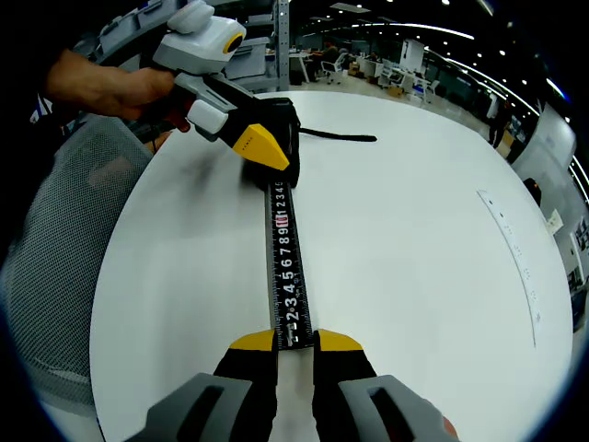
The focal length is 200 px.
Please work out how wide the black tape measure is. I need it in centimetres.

2.4 cm

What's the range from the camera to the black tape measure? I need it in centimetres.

11.1 cm

